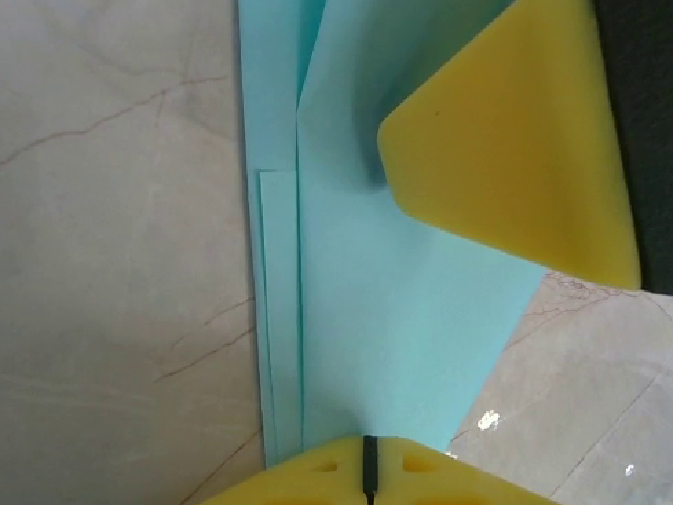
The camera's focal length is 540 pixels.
- How far is the spot at <169, 87> from me, looking through this camera (m)? Answer in JSON.
- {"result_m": 0.070}
- Between the thin light-blue paper sheet seen at <388, 304> and the beige marbled table seen at <87, 277>, what's closest to the camera? Answer in JSON.
- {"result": "beige marbled table"}
- Estimate how far from the lens the spot at <48, 135> is. I need it in m. Answer in JSON.
- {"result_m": 0.062}
- Distance of the spot at <293, 99> from the lens (m)? Answer in JSON.
- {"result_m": 0.080}
